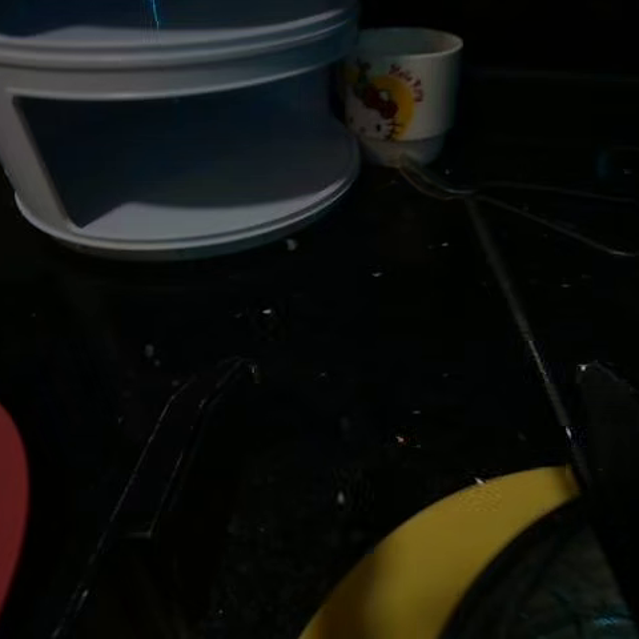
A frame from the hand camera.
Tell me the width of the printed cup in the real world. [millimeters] 79 mm
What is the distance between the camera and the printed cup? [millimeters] 358 mm
